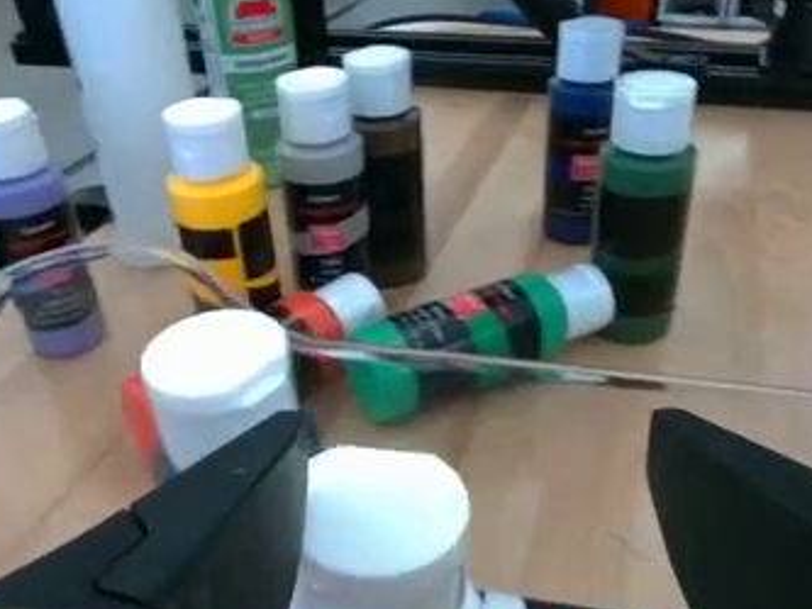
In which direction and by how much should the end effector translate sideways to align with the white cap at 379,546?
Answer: Left by 1.3 centimeters.
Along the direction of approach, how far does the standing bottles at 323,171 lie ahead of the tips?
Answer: 20.1 centimeters.
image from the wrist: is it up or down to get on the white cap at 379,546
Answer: Down.
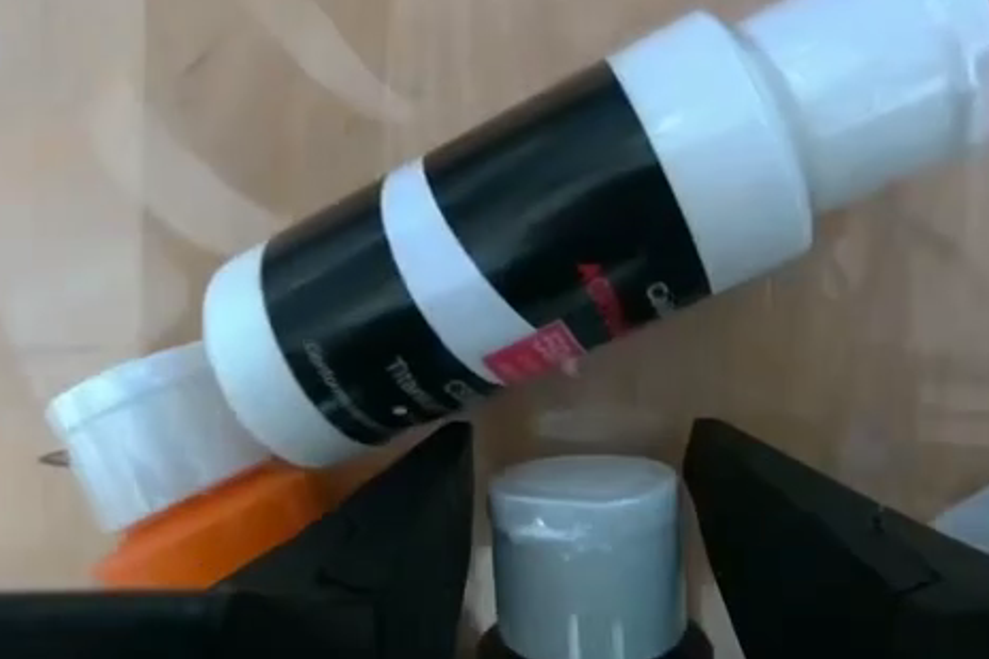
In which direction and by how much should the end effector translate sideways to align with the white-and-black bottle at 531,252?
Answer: Left by 0.8 centimeters.
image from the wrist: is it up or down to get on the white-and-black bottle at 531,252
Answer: Up.
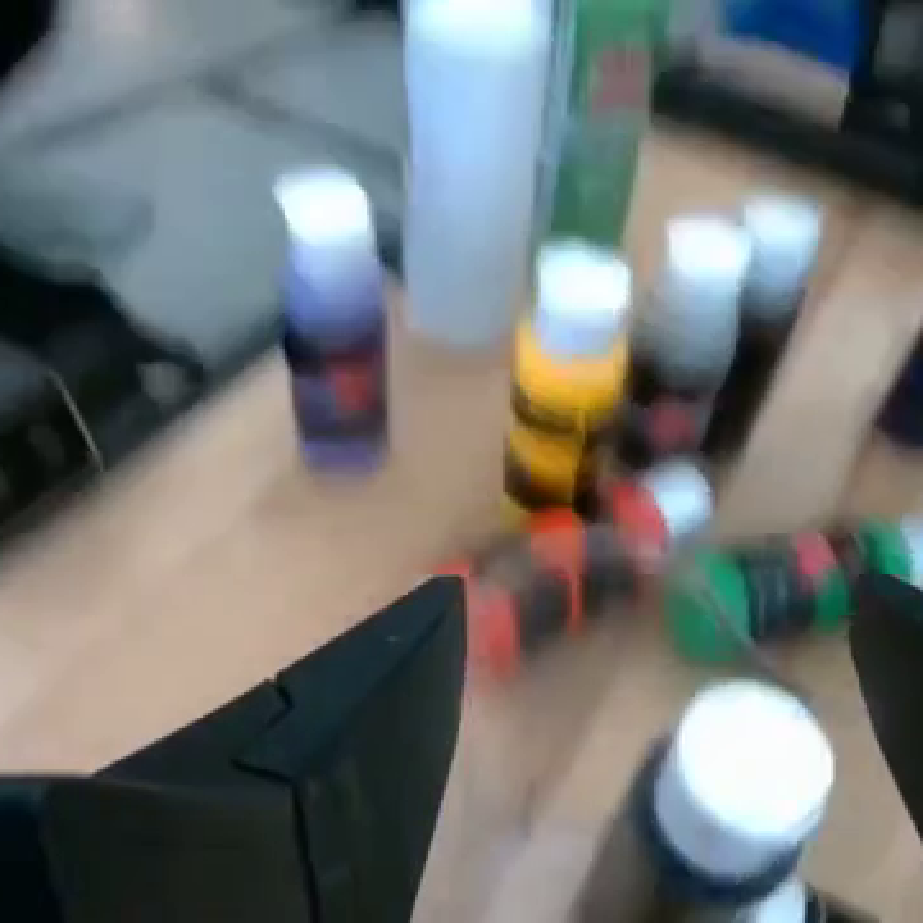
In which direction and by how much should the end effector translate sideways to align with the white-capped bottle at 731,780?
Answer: Right by 1.6 centimeters.
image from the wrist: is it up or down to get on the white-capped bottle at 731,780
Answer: Down.
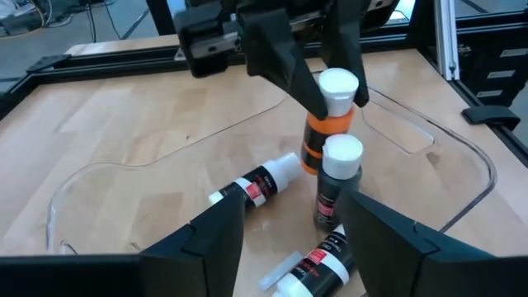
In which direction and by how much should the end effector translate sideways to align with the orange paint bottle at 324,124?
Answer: Right by 3.0 centimeters.
